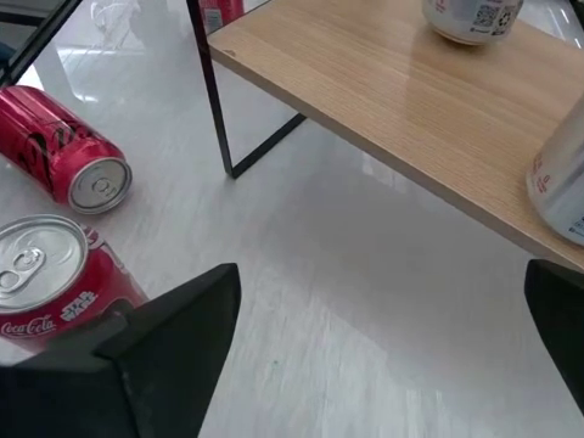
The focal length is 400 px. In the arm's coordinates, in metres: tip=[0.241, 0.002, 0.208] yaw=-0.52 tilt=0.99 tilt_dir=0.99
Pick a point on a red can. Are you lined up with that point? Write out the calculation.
Red can: pixel (46, 278)
Going straight down, the gripper lands at: (333, 422)
Gap right in the picture ≈ -0.151 m
Gap up in the picture ≈ 0.040 m
Picture right, in the arm's axes = (cos(yaw), sin(yaw)) = (cos(-0.52), sin(-0.52)) = (0.868, -0.497)
Picture up, in the arm's axes = (-sin(yaw), cos(yaw)) = (0.497, 0.868)
Move = gap right × picture right + gap up × picture up = -0.151 × (0.868, -0.497) + 0.040 × (0.497, 0.868) = (-0.111, 0.110) m
New position = tip + move = (0.241, 0.002) + (-0.111, 0.110) = (0.130, 0.112) m
Distance to move = √((-0.111)² + 0.110²) = 0.156 m
Lined up (within 0.02 m)? 0.156 ≥ 0.02, so no
